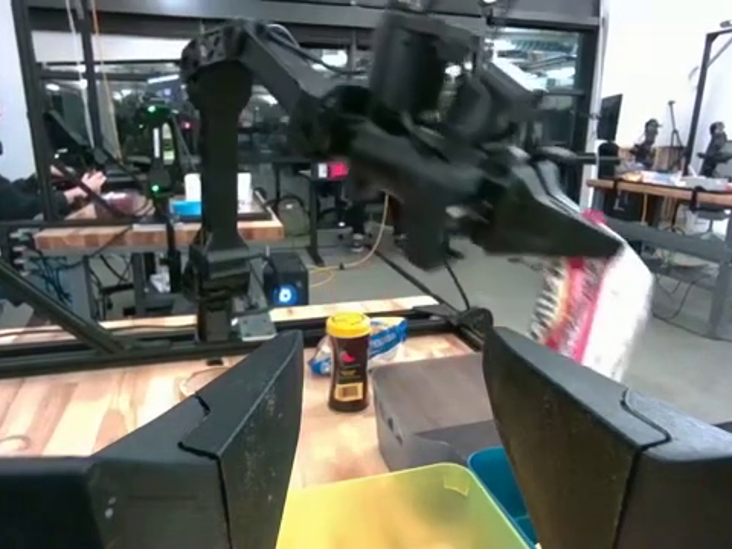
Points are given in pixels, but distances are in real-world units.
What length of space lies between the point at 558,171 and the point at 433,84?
11.5 cm

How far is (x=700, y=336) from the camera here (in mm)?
3106

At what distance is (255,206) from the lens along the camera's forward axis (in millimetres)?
2084

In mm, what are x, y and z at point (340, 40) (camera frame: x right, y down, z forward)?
(-234, -2170, 4574)

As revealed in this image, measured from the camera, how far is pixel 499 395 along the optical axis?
98 millimetres

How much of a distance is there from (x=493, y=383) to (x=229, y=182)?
1.914 ft

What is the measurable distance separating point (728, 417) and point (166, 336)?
2.47m

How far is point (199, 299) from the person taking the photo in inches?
26.52

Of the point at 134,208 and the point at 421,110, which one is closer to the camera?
the point at 421,110

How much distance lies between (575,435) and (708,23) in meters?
4.88

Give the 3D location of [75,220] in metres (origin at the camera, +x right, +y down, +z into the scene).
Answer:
(-1.105, -0.206, 1.858)

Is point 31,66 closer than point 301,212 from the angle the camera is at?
Yes

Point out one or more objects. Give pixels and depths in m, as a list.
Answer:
- packet (589, 310): 0.302 m

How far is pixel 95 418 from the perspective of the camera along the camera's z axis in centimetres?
55.5

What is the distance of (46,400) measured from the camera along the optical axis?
0.59 meters

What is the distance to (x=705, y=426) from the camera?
64 millimetres

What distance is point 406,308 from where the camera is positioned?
882 millimetres

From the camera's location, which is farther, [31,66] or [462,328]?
[31,66]
